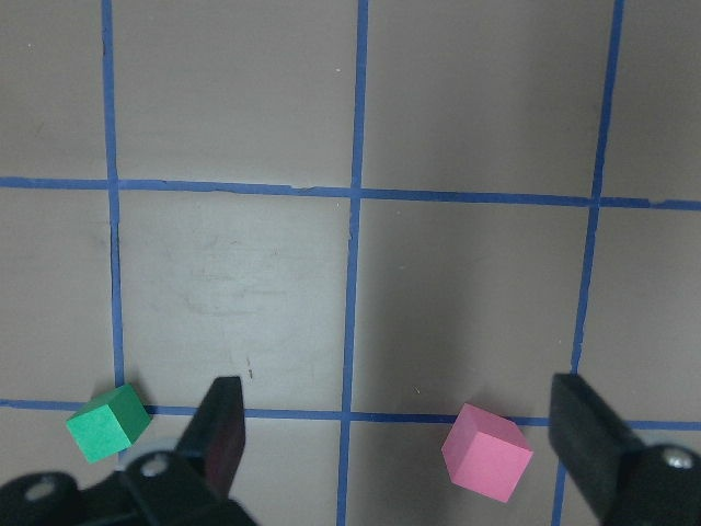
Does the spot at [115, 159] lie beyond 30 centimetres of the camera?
yes
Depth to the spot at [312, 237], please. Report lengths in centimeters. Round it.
The spot at [312, 237] has a depth from the camera of 51 centimetres.
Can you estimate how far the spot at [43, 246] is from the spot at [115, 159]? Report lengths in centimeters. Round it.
The 3D distance between the spot at [115, 159] and the spot at [43, 246] comes to 12 centimetres.
